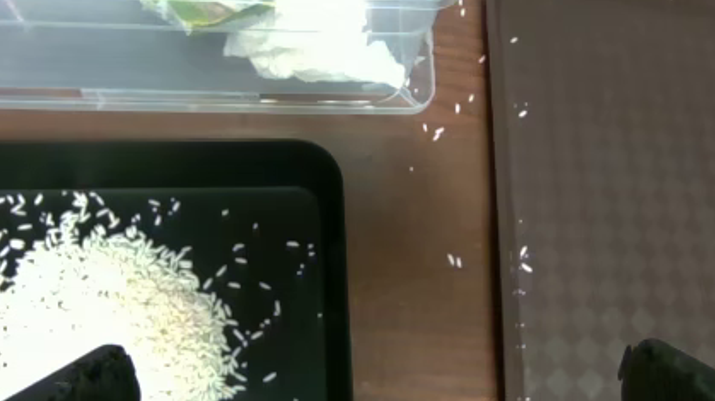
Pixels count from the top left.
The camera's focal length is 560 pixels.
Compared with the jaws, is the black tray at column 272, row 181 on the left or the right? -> left
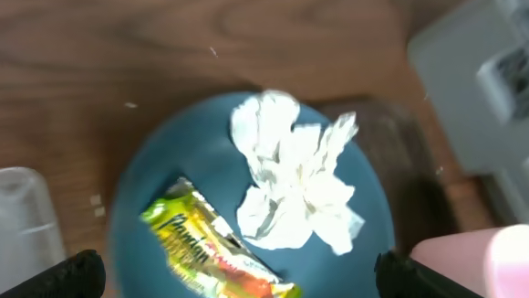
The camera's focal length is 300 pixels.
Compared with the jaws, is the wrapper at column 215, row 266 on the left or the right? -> left
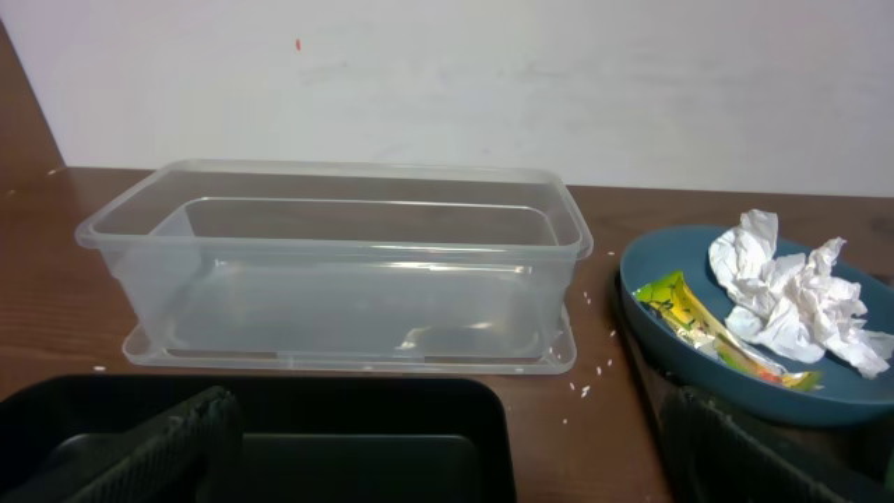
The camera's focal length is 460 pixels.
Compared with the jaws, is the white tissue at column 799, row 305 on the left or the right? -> right
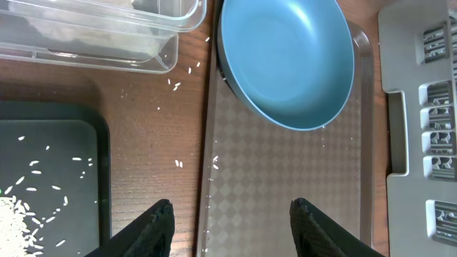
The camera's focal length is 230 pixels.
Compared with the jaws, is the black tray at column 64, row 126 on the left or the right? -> left
